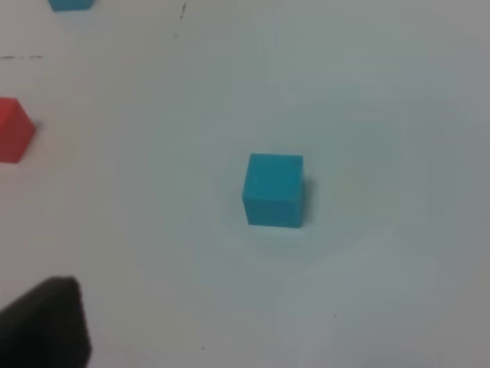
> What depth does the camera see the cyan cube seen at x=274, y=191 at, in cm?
38.5 cm
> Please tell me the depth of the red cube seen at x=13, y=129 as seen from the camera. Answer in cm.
45.0 cm
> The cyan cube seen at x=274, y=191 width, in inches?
1.7 in
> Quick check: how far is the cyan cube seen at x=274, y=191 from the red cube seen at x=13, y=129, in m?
0.230 m
